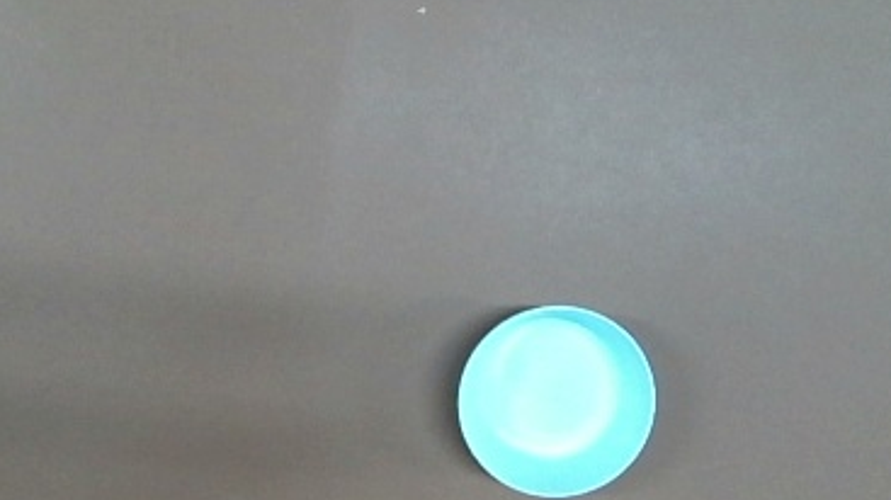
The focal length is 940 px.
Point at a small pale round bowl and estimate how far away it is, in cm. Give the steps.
Location: (559, 379)
Edges: (460, 401), (654, 401)
Apparent size = 654 - 460 = 194 px
True size: about 12.0 cm
Depth = focal length * true size / apparent size = 940 * 12.0 / 194 = 58.1 cm
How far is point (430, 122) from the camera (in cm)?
58.9
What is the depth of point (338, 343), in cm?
61.5
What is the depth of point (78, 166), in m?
0.605
